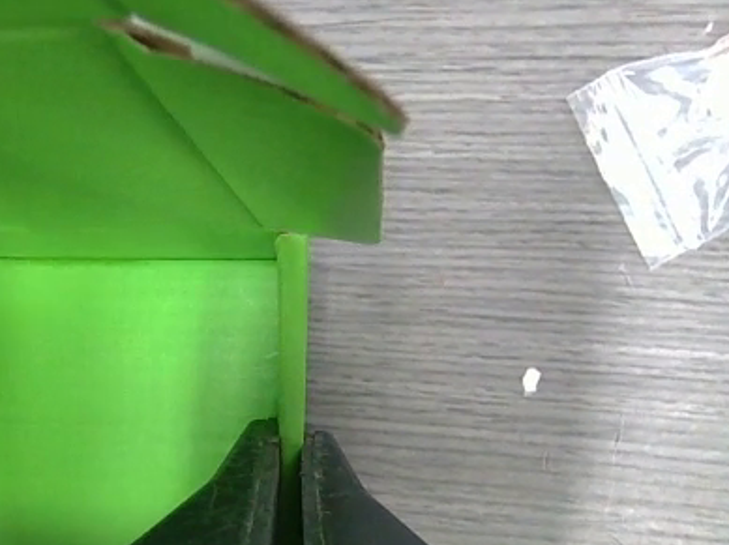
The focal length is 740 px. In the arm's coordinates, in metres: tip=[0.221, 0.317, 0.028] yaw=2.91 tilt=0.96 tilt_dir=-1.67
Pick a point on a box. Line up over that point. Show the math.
Box: pixel (27, 167)
Going straight down, the gripper lands at: (288, 447)
Error right in the image ~ -0.027 m
Error up in the image ~ 0.042 m
Image right, in the arm's axes = (cos(yaw), sin(yaw)) = (cos(2.91), sin(2.91)) = (-0.973, 0.230)
Image up, in the arm's axes = (-sin(yaw), cos(yaw)) = (-0.230, -0.973)
Move = error right * image right + error up * image up = -0.027 * (-0.973, 0.230) + 0.042 * (-0.230, -0.973) = (0.017, -0.047) m
Goal = tip + move = (0.221, 0.317) + (0.017, -0.047) = (0.238, 0.270) m
Length of the move = sqrt(0.017**2 + (-0.047)**2) = 0.050 m
Lined up to begin with (within 0.02 m)? 0.050 >= 0.02, so no
